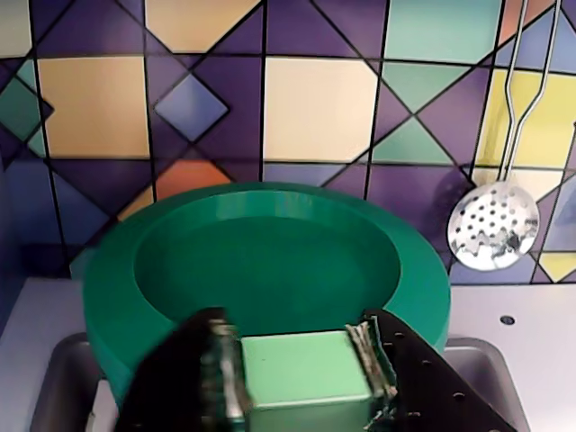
[INFO] the tiled backsplash at (315,98) camera depth: 11.9in.
[INFO] the spot at pixel (42,172) camera depth: 12.2in.
[INFO] the spot at pixel (397,103) camera depth: 12.1in.
